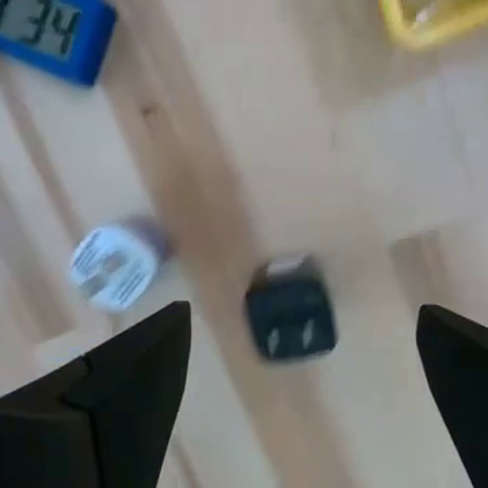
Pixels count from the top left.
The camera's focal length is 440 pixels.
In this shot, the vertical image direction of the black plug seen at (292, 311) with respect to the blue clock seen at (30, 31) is down.
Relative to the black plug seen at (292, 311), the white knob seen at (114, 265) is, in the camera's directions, 2.6 inches to the left, 0.7 inches up and 0.2 inches forward.
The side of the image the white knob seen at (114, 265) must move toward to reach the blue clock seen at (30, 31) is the left.
